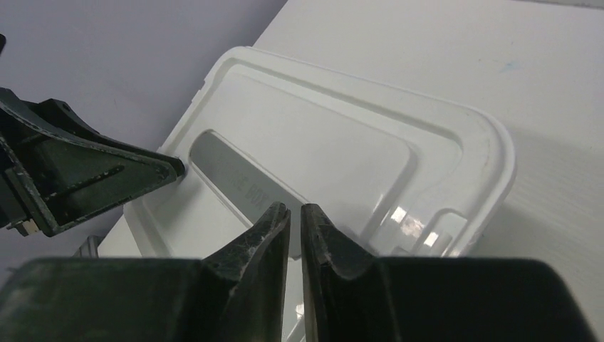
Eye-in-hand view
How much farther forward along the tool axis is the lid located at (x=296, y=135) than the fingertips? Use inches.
2.8 inches.
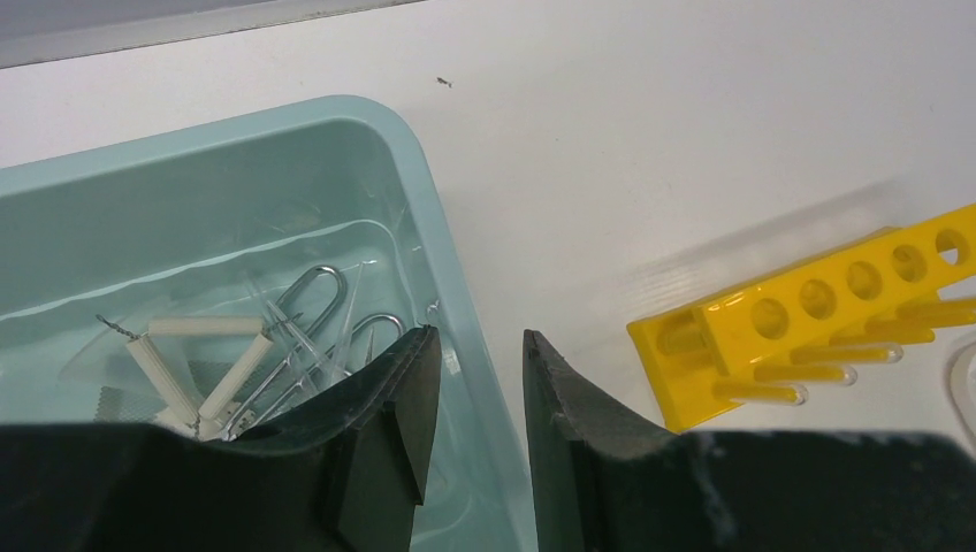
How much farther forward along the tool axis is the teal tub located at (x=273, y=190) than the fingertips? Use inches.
3.8 inches.
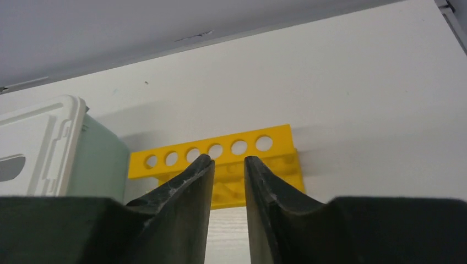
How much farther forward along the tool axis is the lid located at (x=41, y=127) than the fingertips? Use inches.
5.1 inches.
